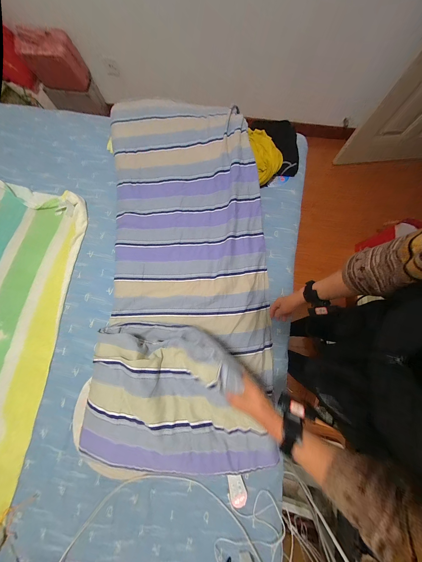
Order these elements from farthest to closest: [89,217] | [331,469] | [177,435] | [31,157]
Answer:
[31,157] → [89,217] → [177,435] → [331,469]

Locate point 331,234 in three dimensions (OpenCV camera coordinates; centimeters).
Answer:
(93.2, -36.2, 141.2)

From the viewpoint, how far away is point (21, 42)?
1.131m

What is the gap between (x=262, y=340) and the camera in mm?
653

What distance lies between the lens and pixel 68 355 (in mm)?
713

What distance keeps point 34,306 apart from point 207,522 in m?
0.966

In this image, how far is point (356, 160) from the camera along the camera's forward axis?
1490mm

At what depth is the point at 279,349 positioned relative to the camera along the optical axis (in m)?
0.709

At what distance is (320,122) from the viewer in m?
1.611

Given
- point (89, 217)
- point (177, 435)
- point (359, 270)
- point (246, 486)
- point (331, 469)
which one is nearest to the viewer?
point (331, 469)

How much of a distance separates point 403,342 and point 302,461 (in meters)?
0.295

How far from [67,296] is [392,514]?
1012 mm

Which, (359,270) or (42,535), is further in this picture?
(42,535)

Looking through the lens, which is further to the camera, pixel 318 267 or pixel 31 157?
pixel 318 267

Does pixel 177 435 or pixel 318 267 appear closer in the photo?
pixel 177 435

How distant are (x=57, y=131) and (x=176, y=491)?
1.655 meters

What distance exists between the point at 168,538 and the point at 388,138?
2.461 meters

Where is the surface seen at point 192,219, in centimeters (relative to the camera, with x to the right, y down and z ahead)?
(-7.5, -25.3, 75.7)

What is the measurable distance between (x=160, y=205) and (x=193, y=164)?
0.221 m

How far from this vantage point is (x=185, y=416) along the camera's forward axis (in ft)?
1.763

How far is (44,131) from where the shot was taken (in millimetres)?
945

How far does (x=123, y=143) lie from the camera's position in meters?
0.802

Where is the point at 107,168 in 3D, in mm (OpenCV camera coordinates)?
(-498, -545, 883)
